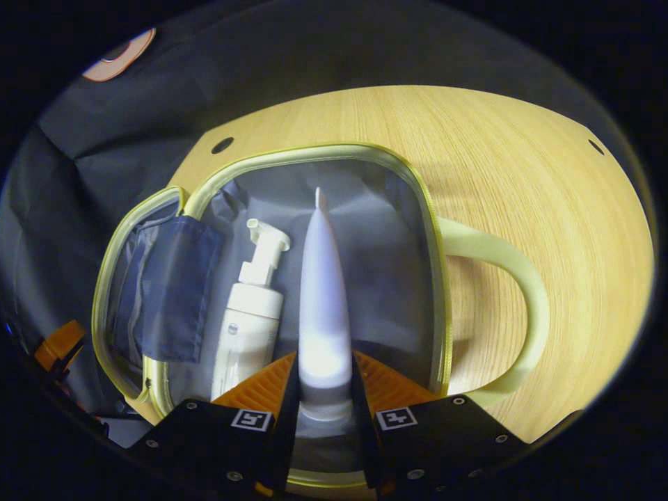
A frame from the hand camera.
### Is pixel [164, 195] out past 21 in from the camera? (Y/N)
N.

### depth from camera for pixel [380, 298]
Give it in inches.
6.7 in.

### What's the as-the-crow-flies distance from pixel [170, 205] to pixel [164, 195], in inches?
0.7 in.

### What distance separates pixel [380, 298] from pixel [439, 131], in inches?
10.1 in.

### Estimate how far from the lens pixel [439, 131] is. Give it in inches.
9.4 in.

